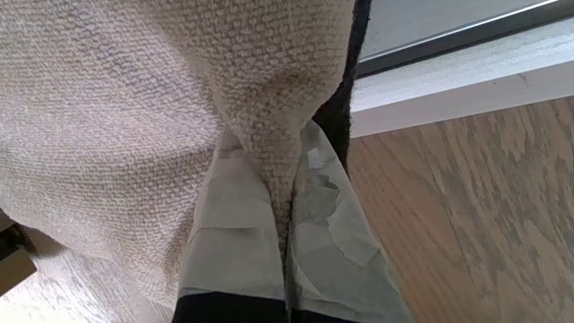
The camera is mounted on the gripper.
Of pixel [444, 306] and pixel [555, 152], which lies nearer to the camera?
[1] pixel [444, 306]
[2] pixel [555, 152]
2

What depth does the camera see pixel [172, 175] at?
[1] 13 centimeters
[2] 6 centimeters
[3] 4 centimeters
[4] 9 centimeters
1

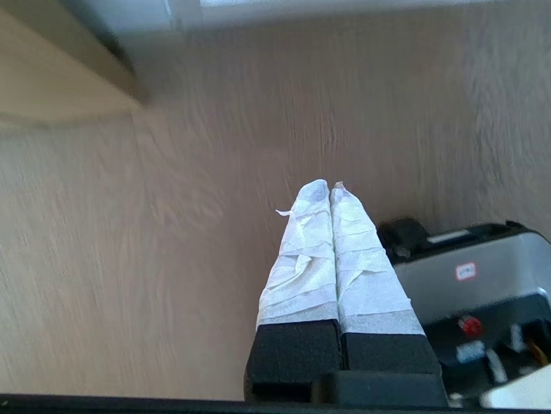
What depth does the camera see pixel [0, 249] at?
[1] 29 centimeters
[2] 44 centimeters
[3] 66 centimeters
3

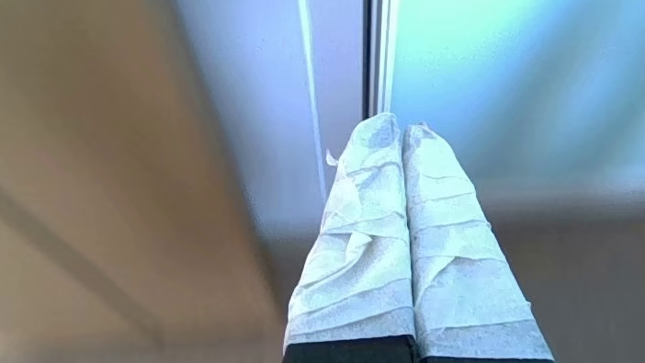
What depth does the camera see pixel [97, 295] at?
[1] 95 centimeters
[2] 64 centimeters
2

